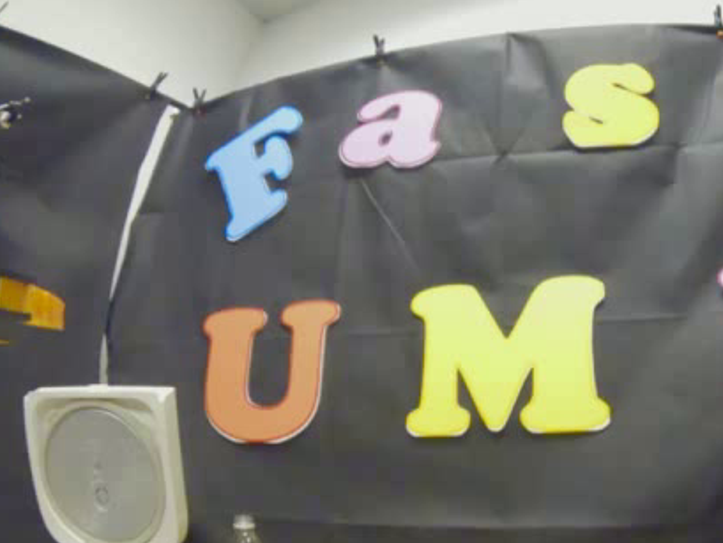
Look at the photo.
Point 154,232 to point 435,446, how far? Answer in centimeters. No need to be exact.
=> It comes to 101 cm.
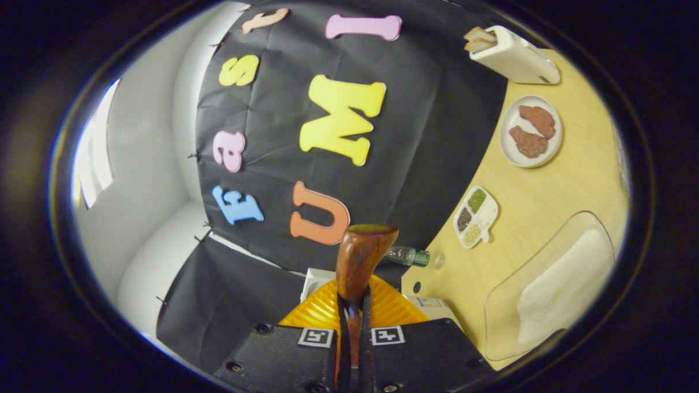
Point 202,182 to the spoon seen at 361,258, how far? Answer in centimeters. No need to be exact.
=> It comes to 133 cm.
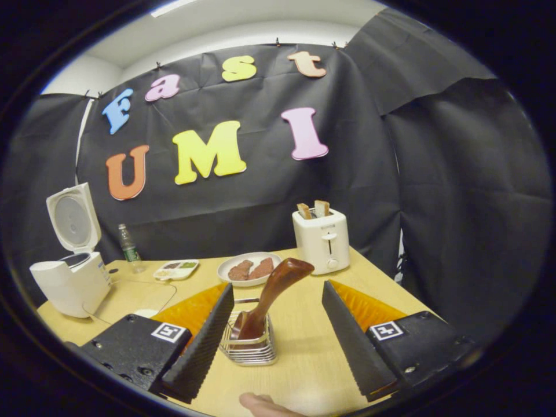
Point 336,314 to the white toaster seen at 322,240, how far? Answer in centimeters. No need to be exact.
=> It comes to 33 cm.
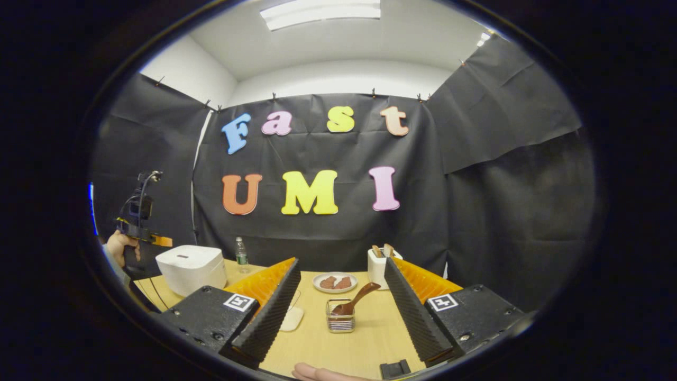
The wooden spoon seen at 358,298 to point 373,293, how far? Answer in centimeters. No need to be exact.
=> It comes to 27 cm.
